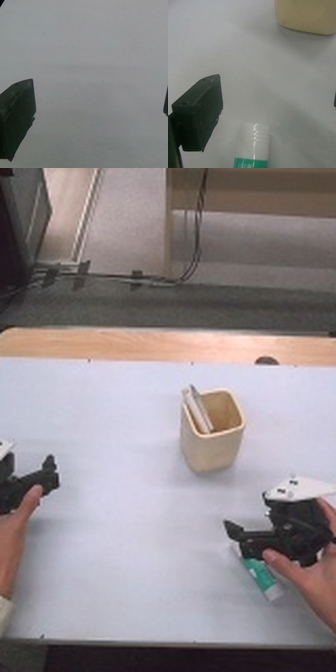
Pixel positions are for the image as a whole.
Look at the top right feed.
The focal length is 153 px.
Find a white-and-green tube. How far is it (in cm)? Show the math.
Position in the image: (253, 146)
Opposite edges: (237, 145), (269, 147)
Apparent size = √((269 − 237)² + (147 − 145)²) = 32 px
Real size ≈ 2.4 cm
Distance = focal length × real size ÷ apparent size = 153 × 2.4 ÷ 32 = 11.5 cm
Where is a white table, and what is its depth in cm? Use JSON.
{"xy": [172, 42], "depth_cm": 20.2}
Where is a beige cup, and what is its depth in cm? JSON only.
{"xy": [314, 16], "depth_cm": 15.6}
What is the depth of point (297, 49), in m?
0.178
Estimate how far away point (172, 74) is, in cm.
17.7
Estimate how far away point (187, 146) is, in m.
0.069
